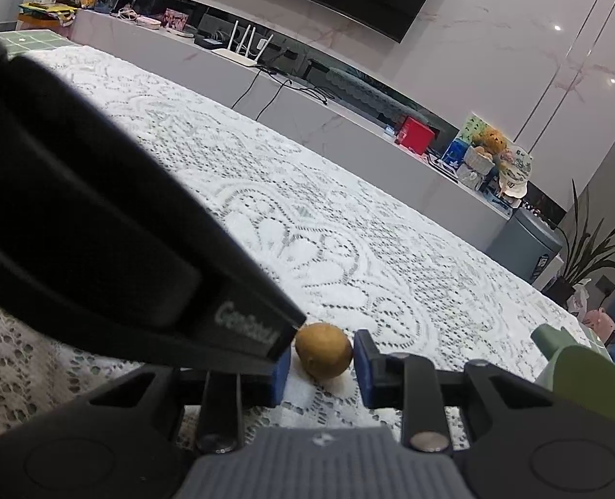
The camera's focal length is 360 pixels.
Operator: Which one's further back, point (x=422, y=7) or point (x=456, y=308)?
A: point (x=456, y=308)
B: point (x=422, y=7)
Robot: B
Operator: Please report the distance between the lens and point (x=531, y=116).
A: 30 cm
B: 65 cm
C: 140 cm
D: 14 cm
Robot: C
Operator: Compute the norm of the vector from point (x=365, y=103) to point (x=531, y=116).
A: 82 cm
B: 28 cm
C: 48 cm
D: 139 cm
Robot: A
